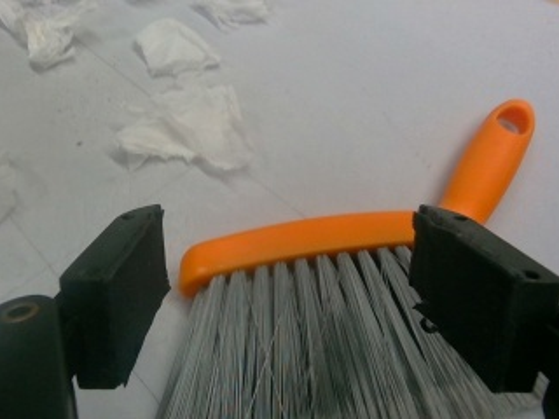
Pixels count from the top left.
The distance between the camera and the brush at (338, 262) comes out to 145 mm.
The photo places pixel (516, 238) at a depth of 180 mm.
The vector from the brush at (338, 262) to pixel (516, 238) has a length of 93 mm.
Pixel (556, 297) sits 67 mm from the camera.
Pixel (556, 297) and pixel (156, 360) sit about 116 mm from each other.
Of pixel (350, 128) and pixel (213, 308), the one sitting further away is pixel (350, 128).
